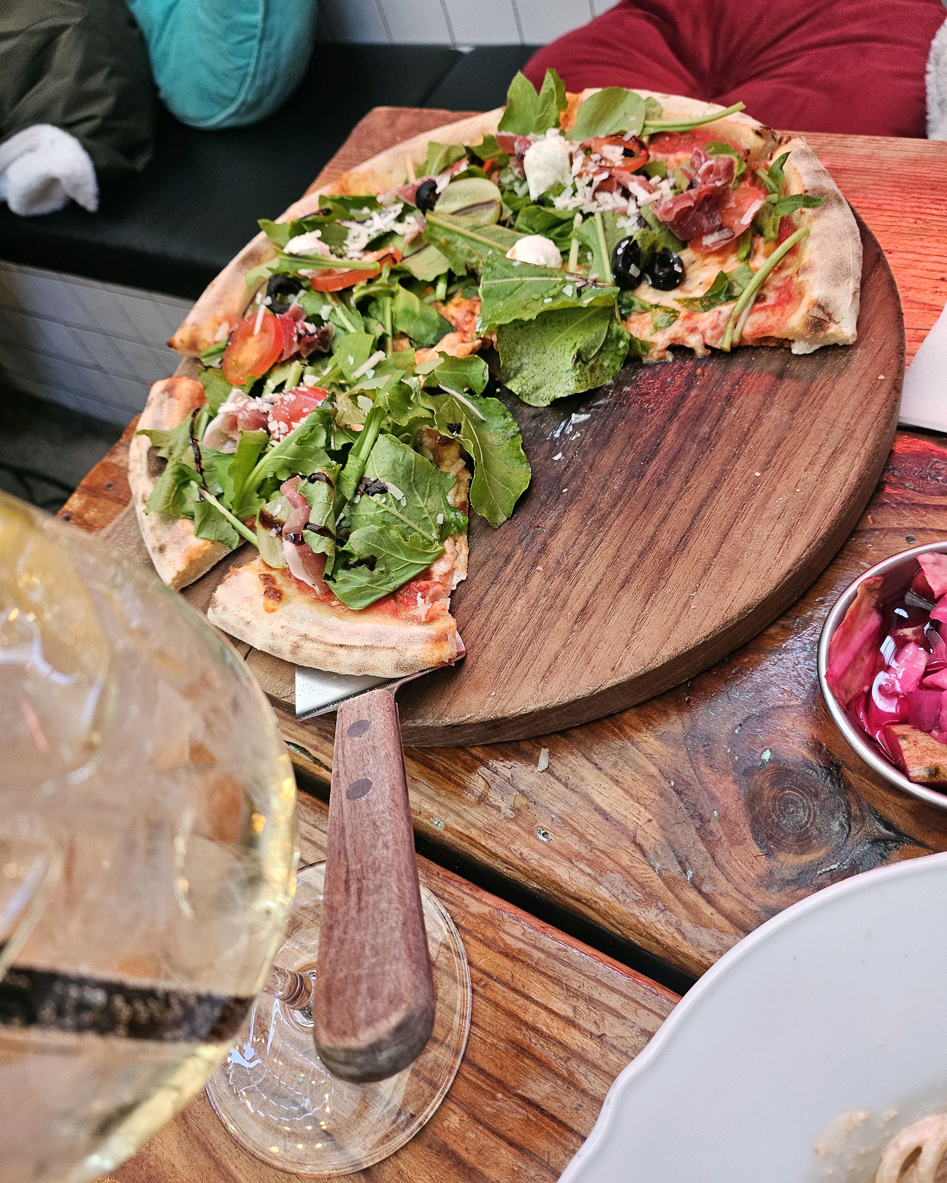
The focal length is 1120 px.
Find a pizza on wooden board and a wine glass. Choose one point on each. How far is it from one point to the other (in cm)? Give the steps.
Pizza on wooden board: pixel (414, 326), depth ≈ 50.3 cm
Wine glass: pixel (297, 1078), depth ≈ 31.5 cm
Offset across the image ≈ 25.8 cm
Depth offset = 50.3 − 31.5 = 18.8 cm
Total distance = √(offset across the image² + depth offset²) = √(25.8² + 18.8²) = 31.9 cm
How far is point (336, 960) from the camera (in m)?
0.241
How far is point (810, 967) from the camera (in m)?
0.272
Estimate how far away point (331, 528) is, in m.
0.429
